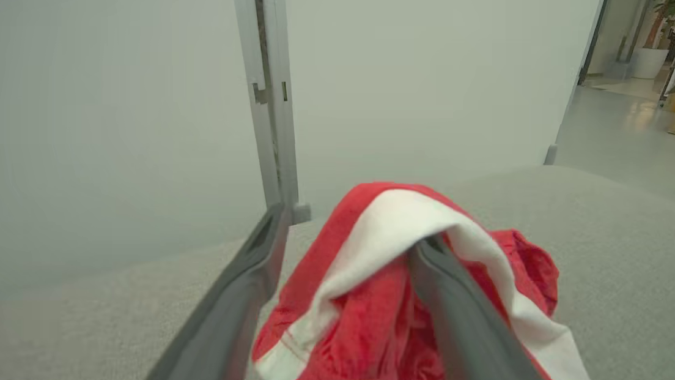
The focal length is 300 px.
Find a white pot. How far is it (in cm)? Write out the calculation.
Location: (648, 62)
Edge pixels: (647, 79), (649, 48)
Apparent span = √((649 − 647)² + (79 − 48)²) = 31 px
Real span ≈ 36.4 cm
Depth = focal length × real span / apparent span = 300 × 36.4 / 31 = 352.3 cm
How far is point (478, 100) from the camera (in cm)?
78.1
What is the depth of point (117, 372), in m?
0.200
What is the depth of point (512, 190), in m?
0.461
